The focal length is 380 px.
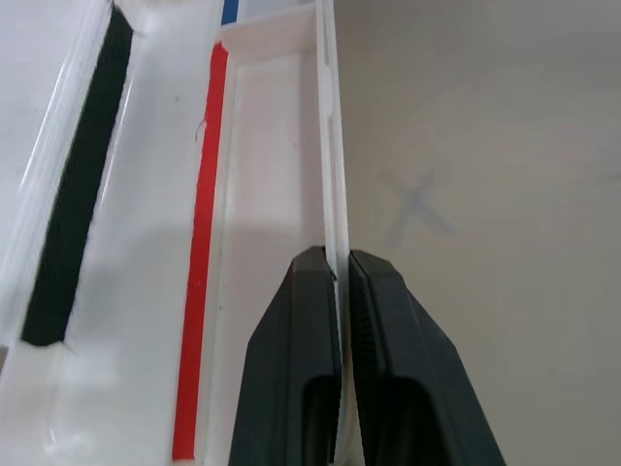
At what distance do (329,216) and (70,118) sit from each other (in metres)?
0.09

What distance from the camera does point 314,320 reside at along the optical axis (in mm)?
64

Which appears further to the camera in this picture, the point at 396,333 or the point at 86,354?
the point at 86,354

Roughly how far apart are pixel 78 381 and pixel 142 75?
0.11 meters

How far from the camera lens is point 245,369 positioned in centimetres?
6.2

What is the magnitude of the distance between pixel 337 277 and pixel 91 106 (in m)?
0.11

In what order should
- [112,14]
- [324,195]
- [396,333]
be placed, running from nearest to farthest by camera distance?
[396,333] → [324,195] → [112,14]

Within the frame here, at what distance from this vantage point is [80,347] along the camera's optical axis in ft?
0.38

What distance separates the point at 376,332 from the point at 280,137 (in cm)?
9.6

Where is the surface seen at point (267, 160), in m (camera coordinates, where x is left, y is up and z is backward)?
(0.016, 0.027, -0.140)

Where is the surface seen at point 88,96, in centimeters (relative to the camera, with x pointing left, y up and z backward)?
(7.6, 4.7, -12.9)

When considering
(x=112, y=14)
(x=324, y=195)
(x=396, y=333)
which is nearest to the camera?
(x=396, y=333)

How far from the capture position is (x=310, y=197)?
0.13m

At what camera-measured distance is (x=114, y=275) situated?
121 mm

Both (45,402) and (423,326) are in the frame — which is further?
(45,402)

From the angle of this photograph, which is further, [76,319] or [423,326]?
[76,319]

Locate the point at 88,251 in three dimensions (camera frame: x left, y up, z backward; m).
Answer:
(0.073, -0.006, -0.124)

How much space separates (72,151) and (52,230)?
0.089 ft

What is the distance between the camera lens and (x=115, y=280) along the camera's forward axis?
0.12 metres

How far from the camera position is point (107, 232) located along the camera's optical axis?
12.6 cm

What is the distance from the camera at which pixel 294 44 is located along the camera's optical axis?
14.8 centimetres

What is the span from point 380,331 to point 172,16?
0.503 feet

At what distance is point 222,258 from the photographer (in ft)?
0.41
